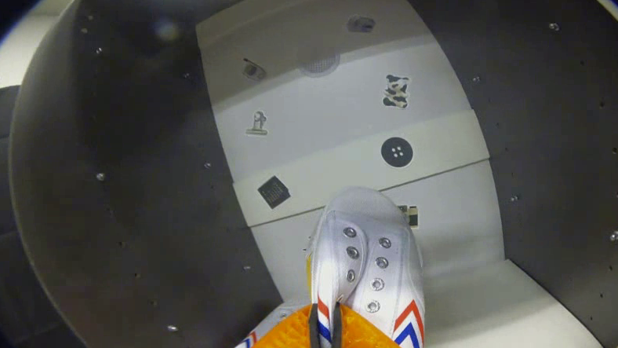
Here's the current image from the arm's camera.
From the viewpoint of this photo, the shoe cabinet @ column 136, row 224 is 17.8 cm away.
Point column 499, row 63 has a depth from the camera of 16.4 cm.
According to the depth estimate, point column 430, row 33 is 27.9 cm from the camera.
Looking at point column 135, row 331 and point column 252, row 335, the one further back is point column 252, row 335.
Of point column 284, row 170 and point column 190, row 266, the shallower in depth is point column 190, row 266.
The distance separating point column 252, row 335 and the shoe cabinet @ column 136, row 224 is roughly 18.1 cm.
